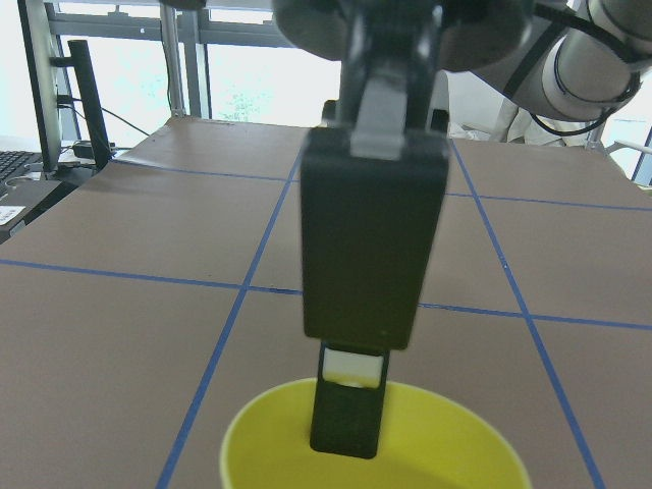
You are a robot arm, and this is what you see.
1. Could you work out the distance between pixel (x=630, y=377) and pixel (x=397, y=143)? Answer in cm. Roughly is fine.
61 cm
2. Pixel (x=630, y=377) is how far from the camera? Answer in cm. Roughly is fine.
57 cm
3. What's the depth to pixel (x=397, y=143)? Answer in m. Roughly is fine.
0.10 m
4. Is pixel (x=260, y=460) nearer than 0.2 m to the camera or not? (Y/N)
Y
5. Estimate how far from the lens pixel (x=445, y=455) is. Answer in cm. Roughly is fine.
14 cm
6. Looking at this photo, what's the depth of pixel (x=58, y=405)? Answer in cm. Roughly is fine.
48 cm
